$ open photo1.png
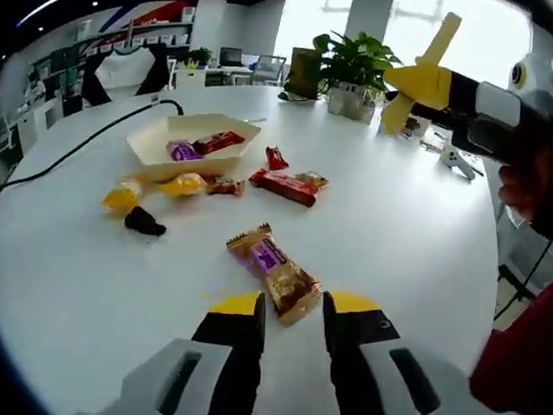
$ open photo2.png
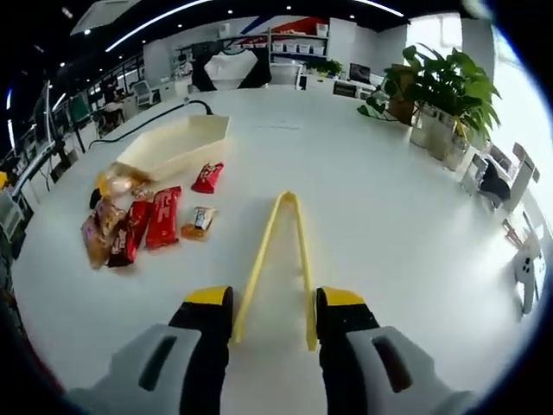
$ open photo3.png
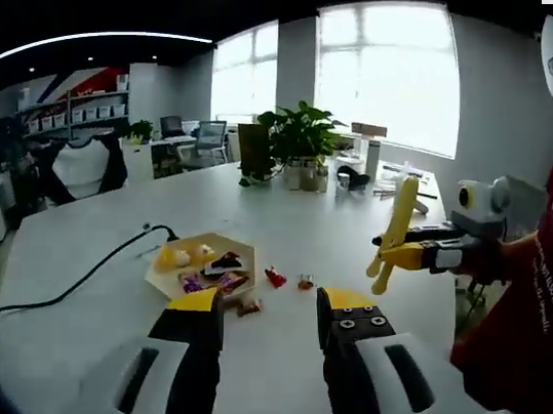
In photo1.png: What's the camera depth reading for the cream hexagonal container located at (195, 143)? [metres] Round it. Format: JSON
{"estimate_m": 0.29}
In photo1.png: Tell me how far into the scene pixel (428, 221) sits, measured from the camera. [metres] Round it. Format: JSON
{"estimate_m": 0.24}
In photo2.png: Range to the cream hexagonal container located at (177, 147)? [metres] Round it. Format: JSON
{"estimate_m": 0.28}
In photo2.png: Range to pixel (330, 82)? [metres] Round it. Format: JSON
{"estimate_m": 2.01}
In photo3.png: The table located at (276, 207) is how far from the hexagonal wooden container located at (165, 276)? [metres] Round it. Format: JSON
{"estimate_m": 0.43}
